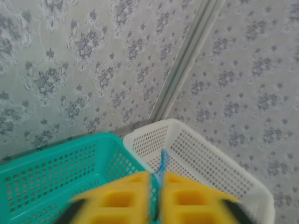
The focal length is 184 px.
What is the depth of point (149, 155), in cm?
55.4
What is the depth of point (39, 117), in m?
0.32
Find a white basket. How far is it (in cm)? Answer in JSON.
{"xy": [210, 159], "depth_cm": 55.2}
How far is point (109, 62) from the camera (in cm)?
35.8
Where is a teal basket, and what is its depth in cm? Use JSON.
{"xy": [47, 168], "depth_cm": 33.4}
